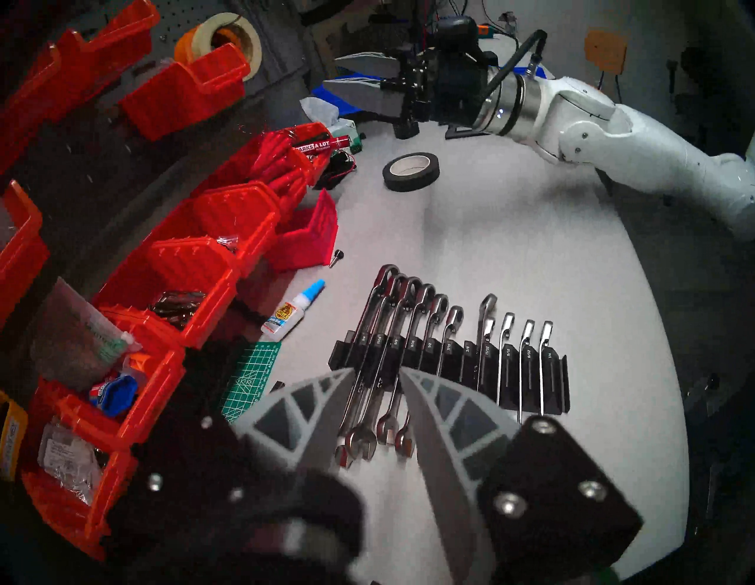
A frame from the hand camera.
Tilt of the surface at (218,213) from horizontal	82 deg
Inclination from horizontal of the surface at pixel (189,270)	84 deg
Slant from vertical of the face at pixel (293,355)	90 deg
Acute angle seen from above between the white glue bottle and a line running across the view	53 deg
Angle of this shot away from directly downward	44 deg
